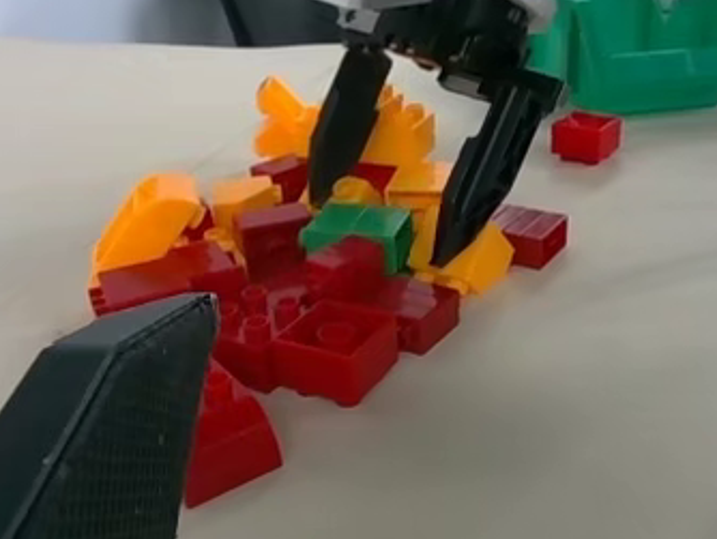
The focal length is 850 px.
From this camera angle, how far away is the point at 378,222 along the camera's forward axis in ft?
1.132

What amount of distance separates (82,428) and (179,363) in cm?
2.3

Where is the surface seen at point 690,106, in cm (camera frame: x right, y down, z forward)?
(23.6, -11.7, 58.2)

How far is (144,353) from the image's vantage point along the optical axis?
0.266 feet

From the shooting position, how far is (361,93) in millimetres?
363

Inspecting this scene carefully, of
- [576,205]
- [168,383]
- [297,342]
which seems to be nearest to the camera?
[168,383]

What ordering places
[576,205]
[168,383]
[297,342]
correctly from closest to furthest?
1. [168,383]
2. [297,342]
3. [576,205]

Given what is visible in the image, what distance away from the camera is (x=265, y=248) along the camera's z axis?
1.165 feet

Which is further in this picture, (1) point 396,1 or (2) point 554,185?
(2) point 554,185

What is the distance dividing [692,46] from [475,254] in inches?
14.84

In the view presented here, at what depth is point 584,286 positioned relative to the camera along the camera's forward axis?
372 mm

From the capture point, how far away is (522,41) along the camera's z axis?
1.058 ft

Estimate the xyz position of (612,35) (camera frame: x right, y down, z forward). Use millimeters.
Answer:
(201, -185, 652)

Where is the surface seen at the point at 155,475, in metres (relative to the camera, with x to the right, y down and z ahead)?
(-0.019, 0.020, 0.083)

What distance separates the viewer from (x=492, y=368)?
1.046 feet

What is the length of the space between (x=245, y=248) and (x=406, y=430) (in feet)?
0.365

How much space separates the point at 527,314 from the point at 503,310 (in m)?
0.011

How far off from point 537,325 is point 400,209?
0.246ft

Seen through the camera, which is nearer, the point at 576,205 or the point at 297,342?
the point at 297,342

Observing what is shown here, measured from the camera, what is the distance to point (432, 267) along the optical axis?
13.61 inches

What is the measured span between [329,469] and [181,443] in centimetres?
18.6

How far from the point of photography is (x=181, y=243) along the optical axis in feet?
1.182

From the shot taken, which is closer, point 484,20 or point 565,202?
point 484,20
